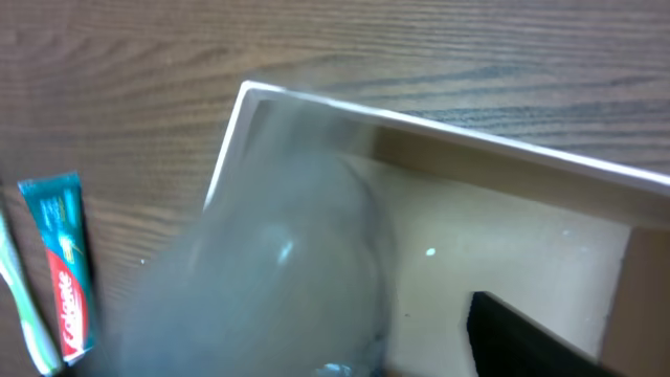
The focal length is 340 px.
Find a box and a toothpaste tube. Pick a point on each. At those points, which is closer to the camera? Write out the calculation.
Box: at (531, 223), depth ≈ 18.8 cm
Toothpaste tube: at (52, 194), depth ≈ 23.7 cm
Compare the depths: 18.8 < 23.7
Closer to the camera: box
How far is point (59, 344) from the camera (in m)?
0.238
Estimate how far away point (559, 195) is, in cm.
17.0
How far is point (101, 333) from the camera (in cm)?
23.1
